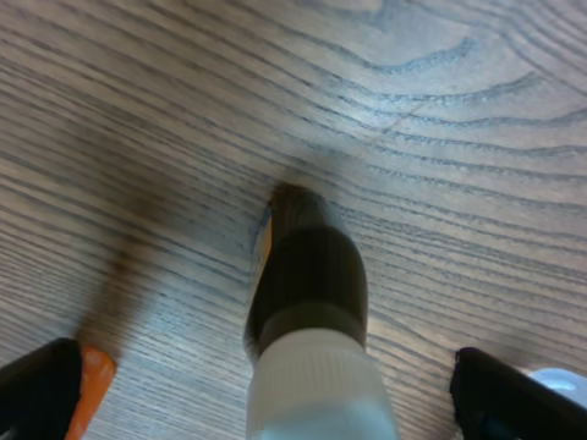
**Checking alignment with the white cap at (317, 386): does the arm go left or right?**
Right.

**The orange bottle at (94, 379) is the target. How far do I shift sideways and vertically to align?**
Left: 0.079 m; down: 0.075 m.

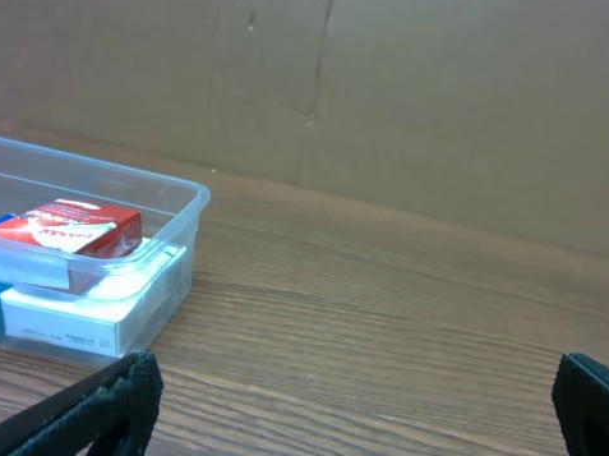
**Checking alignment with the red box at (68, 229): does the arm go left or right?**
Left.

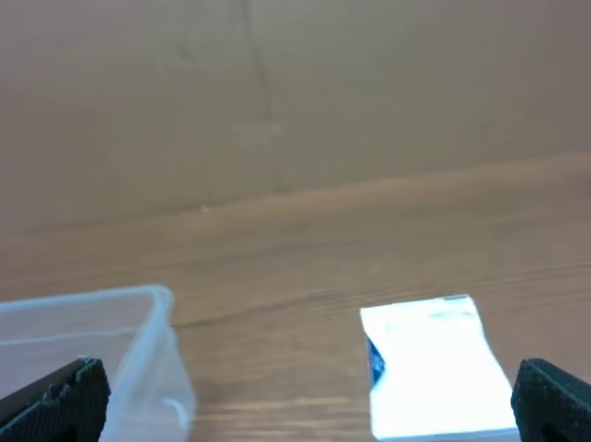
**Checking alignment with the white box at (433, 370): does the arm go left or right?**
Right.

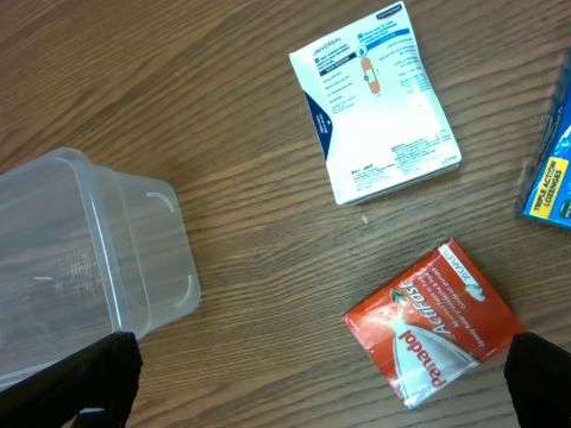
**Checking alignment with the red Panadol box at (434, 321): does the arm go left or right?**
Right.

